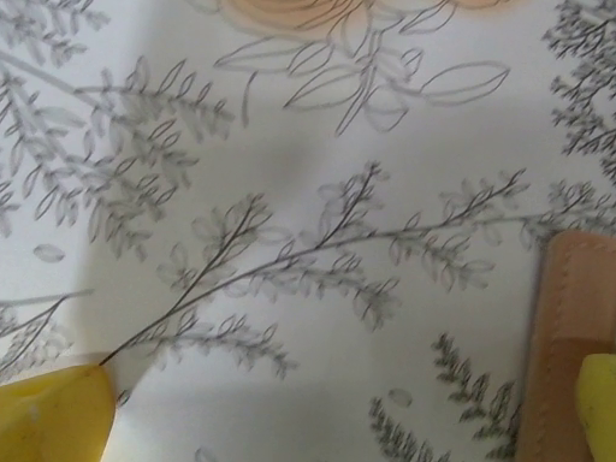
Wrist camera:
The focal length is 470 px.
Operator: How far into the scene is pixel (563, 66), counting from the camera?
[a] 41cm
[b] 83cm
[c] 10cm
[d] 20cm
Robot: c
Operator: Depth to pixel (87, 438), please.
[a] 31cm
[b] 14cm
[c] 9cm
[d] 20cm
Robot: c
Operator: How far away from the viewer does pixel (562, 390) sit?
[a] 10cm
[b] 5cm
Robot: a
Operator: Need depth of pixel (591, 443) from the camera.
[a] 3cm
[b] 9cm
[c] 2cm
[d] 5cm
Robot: b
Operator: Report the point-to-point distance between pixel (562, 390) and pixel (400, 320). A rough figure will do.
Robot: 4cm
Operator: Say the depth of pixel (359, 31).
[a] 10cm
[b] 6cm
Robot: a
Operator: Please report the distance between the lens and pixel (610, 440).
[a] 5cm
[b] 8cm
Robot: b
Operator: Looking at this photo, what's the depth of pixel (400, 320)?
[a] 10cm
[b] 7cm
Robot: a
